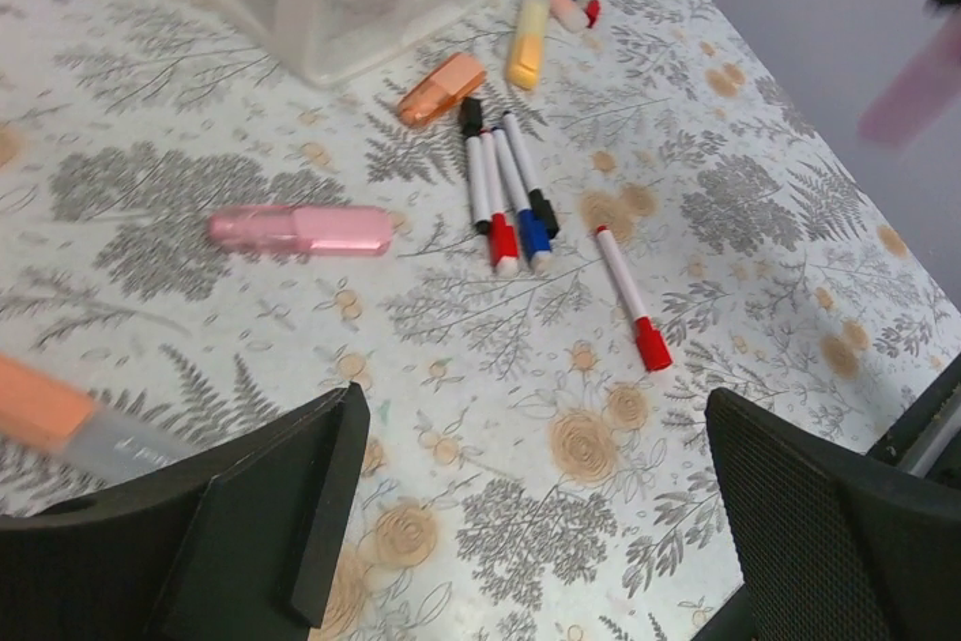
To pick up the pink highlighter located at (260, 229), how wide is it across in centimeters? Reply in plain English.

The true width of the pink highlighter located at (260, 229) is 2.4 centimeters.

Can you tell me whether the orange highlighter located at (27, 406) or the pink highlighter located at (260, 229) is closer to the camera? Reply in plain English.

For the orange highlighter located at (27, 406) versus the pink highlighter located at (260, 229), closer to the camera is the orange highlighter.

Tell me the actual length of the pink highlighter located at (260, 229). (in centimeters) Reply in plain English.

Judging from the image, the pink highlighter located at (260, 229) is about 8.6 centimeters long.

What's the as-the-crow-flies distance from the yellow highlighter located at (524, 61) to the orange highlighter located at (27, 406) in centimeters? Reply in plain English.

A straight line from the yellow highlighter located at (524, 61) to the orange highlighter located at (27, 406) would be 35.8 centimeters long.

